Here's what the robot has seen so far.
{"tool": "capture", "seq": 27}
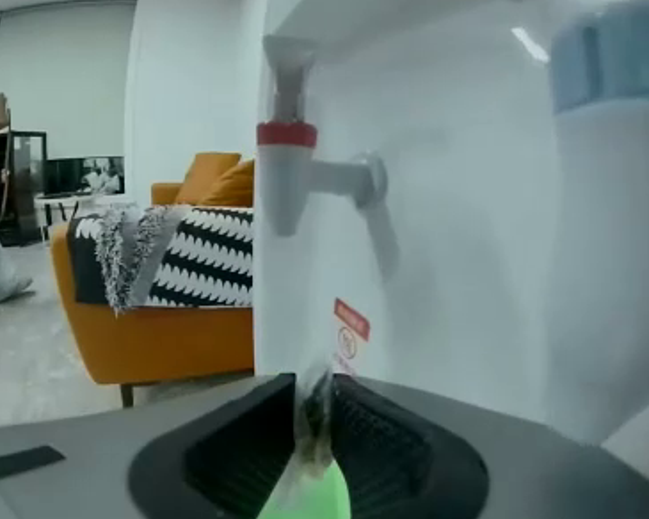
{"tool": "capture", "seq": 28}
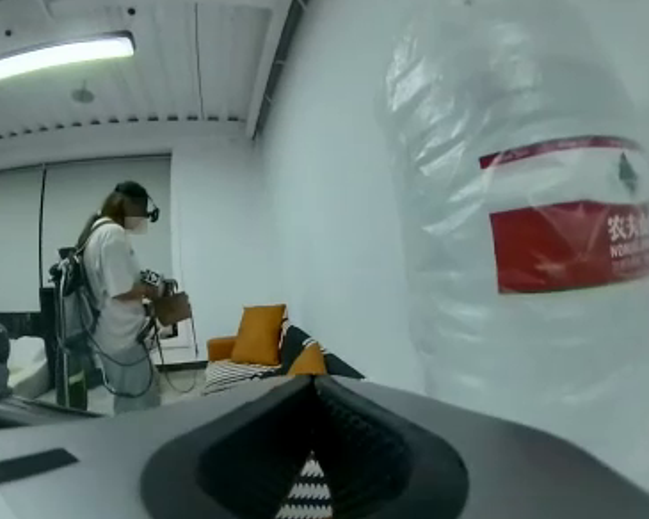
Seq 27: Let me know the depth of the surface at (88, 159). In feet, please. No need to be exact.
Looking through the camera, the surface at (88, 159) is about 7 feet away.

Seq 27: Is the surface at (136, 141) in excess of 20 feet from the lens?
no

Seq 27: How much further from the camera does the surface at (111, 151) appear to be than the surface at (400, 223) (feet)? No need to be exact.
How much farther the surface at (111, 151) is than the surface at (400, 223) from the camera: 7 feet.

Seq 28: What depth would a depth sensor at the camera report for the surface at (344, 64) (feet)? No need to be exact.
In camera coordinates, the surface at (344, 64) has a depth of 3 feet.

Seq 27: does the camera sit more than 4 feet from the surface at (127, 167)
yes

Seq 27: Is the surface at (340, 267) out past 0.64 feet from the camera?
no

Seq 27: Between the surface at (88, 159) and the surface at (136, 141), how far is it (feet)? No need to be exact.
The vector from the surface at (136, 141) to the surface at (88, 159) has a length of 2 feet.

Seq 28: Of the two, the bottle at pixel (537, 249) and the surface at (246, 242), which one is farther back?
Between the bottle at pixel (537, 249) and the surface at (246, 242), the object deeper in the scene is the surface at (246, 242).

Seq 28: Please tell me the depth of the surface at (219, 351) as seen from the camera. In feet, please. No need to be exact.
The distance between the lens and the surface at (219, 351) is 7 feet.

